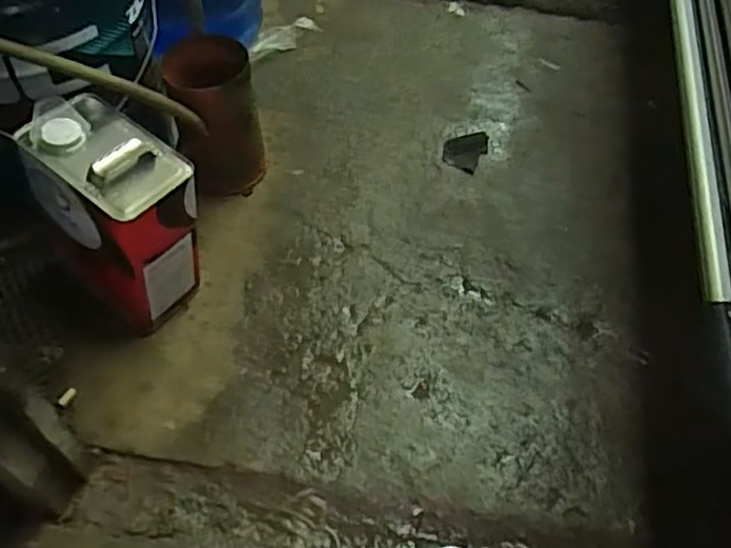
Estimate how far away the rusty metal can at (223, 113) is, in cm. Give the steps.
Opposite edges: (200, 34), (226, 196)
Actual size ≈ 23.4 cm
Apparent size = √((226 - 200)² + (196 - 34)²) = 164 px
Focal length ≈ 680 px
Distance = focal length · actual size / apparent size = 680 · 23.4 / 164 = 97.0 cm
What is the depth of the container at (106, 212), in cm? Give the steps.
Opposite edges: (31, 120), (198, 287)
Actual size ≈ 28.6 cm
Apparent size = √((198 - 31)² + (287 - 120)²) = 236 px
Distance = focal length · actual size / apparent size = 680 · 28.6 / 236 = 82.4 cm
